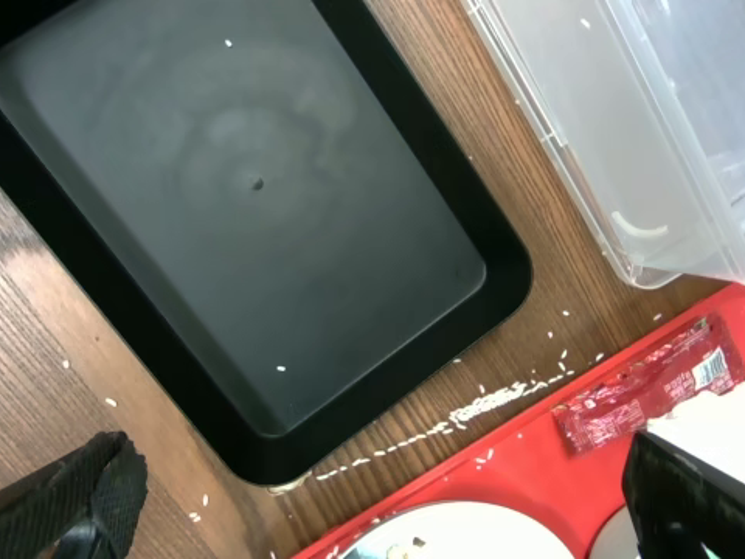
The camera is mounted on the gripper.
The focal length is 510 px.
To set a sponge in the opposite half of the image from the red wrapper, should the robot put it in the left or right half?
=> left
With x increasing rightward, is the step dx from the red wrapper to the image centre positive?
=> no
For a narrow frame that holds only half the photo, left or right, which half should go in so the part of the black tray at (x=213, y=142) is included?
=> left
